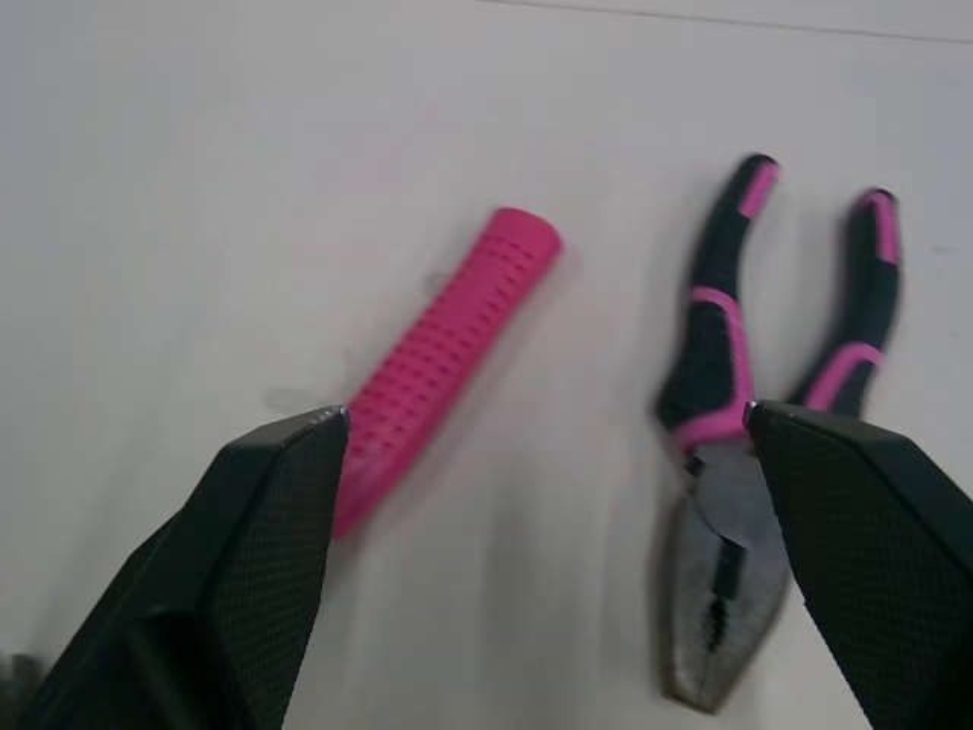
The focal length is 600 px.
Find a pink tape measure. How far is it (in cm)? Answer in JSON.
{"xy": [406, 396], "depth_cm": 14.4}
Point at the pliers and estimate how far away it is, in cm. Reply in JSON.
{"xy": [727, 578], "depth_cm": 12.2}
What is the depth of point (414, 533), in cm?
14.5
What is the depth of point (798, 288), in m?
0.18
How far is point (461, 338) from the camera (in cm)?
15.3
